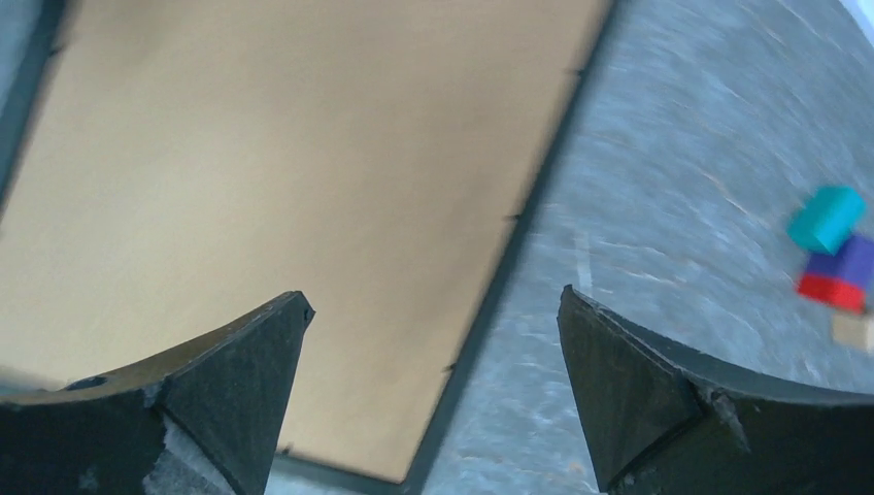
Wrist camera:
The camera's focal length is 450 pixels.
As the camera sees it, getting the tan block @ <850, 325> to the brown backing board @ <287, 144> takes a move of 47 cm to the left, 14 cm up and 9 cm back.
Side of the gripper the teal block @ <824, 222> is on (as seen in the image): right
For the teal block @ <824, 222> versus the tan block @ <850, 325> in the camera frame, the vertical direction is up.
